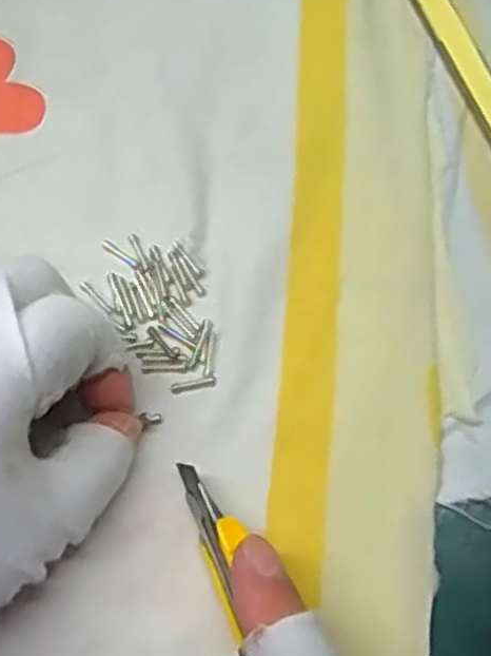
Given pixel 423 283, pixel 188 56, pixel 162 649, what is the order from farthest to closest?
1. pixel 188 56
2. pixel 423 283
3. pixel 162 649

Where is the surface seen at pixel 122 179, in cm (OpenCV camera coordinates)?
(-4.4, -5.3, 28.2)

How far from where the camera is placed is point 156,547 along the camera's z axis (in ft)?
0.804

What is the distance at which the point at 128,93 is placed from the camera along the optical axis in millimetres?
293

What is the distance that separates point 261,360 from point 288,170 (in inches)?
2.77

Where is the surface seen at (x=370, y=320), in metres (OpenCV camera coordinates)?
(0.041, -0.003, 0.264)

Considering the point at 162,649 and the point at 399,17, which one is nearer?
the point at 162,649

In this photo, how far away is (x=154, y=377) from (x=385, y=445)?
7.7 centimetres

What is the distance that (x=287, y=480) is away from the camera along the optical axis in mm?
249

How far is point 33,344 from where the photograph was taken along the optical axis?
20.3 cm

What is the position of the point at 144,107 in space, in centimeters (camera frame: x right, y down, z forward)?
(-3.7, -8.2, 29.1)

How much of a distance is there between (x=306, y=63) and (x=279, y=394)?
126 millimetres

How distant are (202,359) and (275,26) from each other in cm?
13.4

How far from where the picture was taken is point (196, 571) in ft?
0.798

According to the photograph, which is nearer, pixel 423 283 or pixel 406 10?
pixel 423 283

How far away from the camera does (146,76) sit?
295 mm

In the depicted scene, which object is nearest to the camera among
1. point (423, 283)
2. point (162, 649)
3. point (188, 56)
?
point (162, 649)

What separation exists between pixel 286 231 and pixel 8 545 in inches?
5.31

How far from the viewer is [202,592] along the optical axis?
242 millimetres

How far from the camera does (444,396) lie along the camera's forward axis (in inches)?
10.03

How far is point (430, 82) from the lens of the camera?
0.292m

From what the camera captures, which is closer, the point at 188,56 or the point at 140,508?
the point at 140,508
